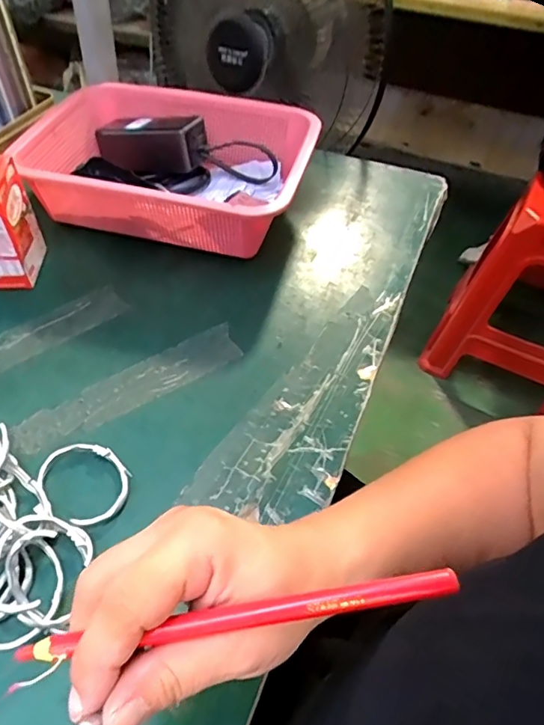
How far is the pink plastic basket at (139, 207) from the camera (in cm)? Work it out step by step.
Edge pixels: (10, 146), (291, 201)
Physical span across the line of sight ≈ 32.6 cm
Span in the image = sqrt((291 - 10)^2 + (201 - 146)^2) = 286 px
Focal length ≈ 500 px
Distance = focal length * physical span / span in the image = 500 * 32.6 / 286 = 57.0 cm
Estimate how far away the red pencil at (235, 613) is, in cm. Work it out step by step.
Edge pixels: (14, 658), (459, 580)
Physical span across the line of sight ≈ 16.8 cm
Span in the image = sqrt((459 - 14)^2 + (658 - 580)^2) = 452 px
Distance = focal length * physical span / span in the image = 500 * 16.8 / 452 = 18.6 cm
